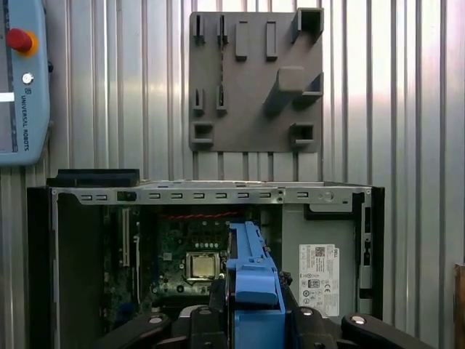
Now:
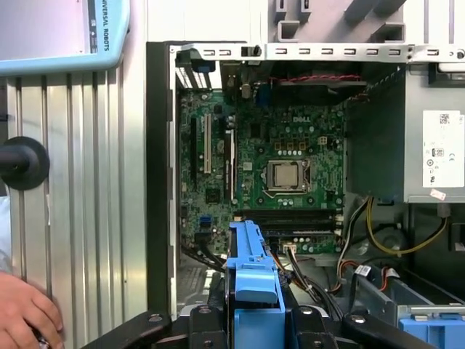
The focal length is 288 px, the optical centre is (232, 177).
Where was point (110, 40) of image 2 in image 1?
[29, 141]
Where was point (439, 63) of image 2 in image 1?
[310, 204]
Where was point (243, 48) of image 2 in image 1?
[118, 193]
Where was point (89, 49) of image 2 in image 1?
[11, 147]
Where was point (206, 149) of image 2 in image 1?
[125, 243]
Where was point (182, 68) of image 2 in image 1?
hidden
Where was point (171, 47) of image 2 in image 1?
[53, 190]
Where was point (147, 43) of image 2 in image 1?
[28, 189]
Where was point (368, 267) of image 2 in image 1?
out of view
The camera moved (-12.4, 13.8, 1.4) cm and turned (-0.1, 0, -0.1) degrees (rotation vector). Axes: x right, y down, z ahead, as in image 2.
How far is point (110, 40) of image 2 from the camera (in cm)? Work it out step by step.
Same point in image 1: (29, 141)
Lens distortion: small
Corrected for the turn = (29, 141) rotated by (0.1, 0, 0.1) degrees = (29, 140)
Shift in y = 140 - 40 = 100 px
Pixels from centre = 140 - 177 = -37 px
Depth = (focal length * move down - pixels from centre * move ahead) / shift = (288 * 13.8 - (-37) * 1.4) / 100 = (3974.4 - (-51.8)) / 100 = 4026.2 / 100 = 40.3 cm
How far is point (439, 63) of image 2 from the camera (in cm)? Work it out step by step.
Same point in image 1: (310, 204)
Lens distortion: small
Corrected for the turn = (310, 204) rotated by (0.1, 0, 0.1) degrees = (310, 204)
Shift in y = 204 - 63 = 141 px
Pixels from centre = 204 - 177 = 27 px
Depth = (focal length * move down - pixels from centre * move ahead) / shift = (288 * 13.8 - 27 * 1.4) / 141 = (3974.4 - 37.8) / 141 = 3936.6 / 141 = 27.9 cm
